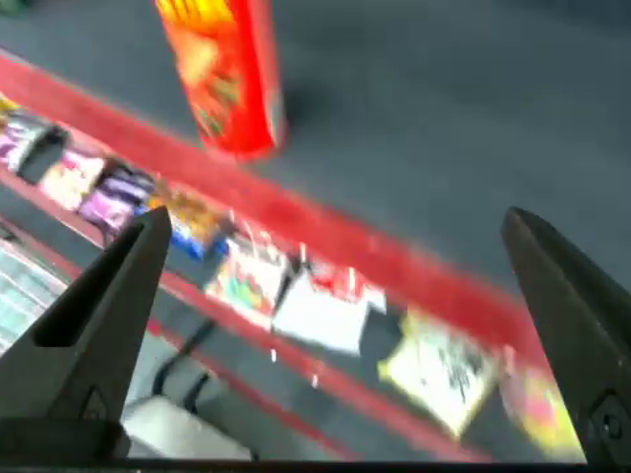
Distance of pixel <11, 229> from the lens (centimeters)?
129.0 centimeters
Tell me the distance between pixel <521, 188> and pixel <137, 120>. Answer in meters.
0.293 meters
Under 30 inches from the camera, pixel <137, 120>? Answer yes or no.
yes
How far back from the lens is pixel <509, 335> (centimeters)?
25.8 centimeters
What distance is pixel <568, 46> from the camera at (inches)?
15.0 inches
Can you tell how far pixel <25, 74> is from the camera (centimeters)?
38.9 centimeters
